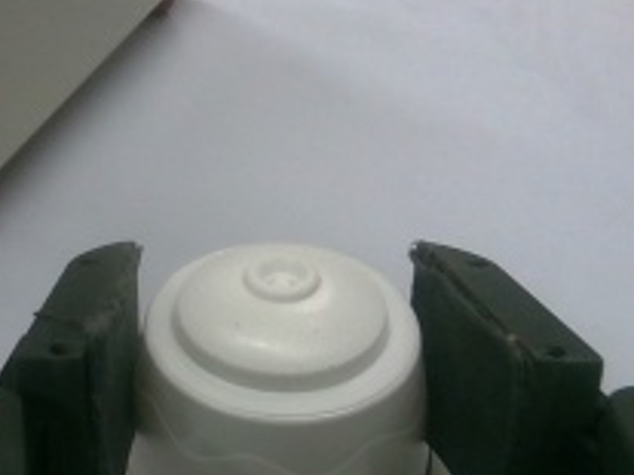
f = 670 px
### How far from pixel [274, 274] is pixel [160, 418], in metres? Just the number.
0.025

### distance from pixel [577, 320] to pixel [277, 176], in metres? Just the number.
0.097

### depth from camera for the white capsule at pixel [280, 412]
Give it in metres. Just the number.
0.078

